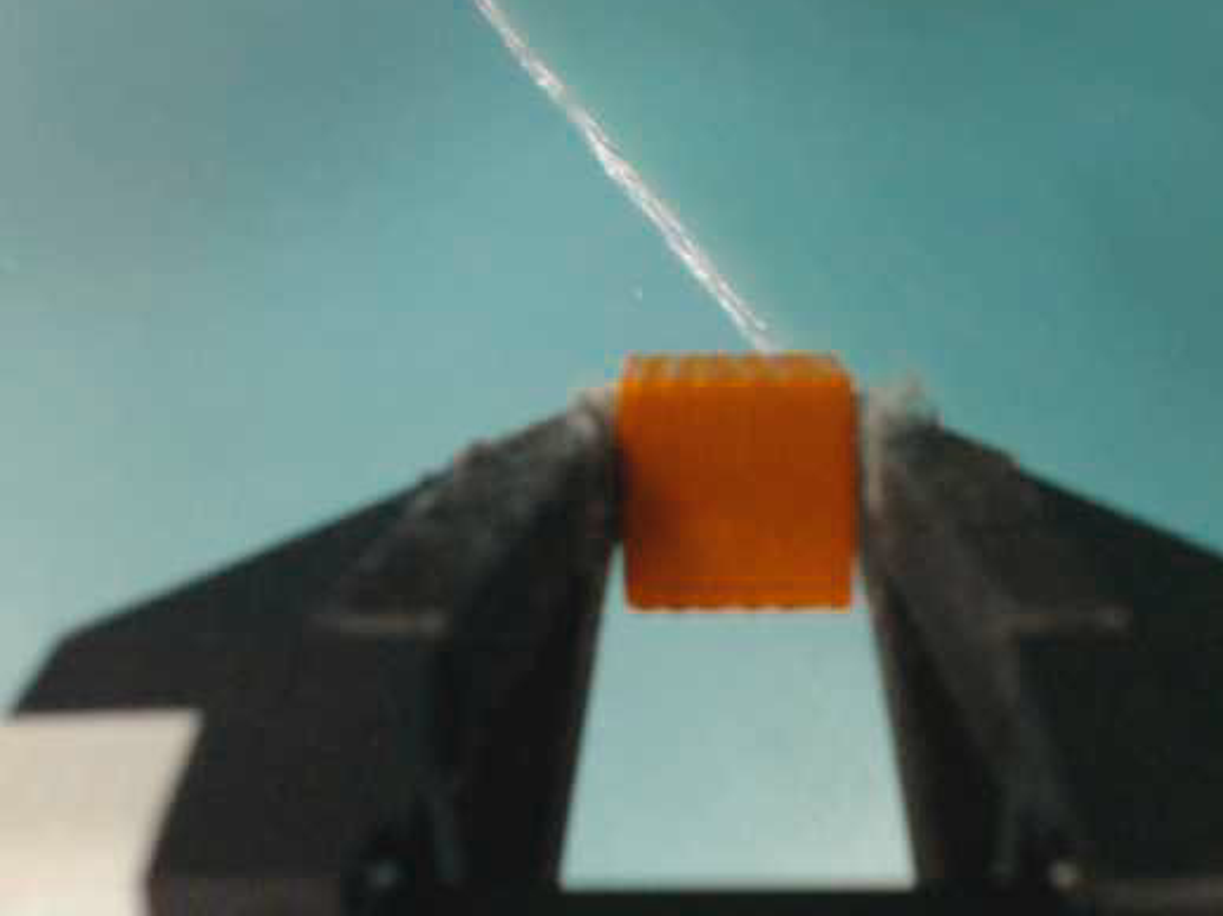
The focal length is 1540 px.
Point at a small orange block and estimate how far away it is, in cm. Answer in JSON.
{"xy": [733, 482], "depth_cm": 15.1}
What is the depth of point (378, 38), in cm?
36.3
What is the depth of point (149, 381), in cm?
35.0
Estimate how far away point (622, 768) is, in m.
0.350
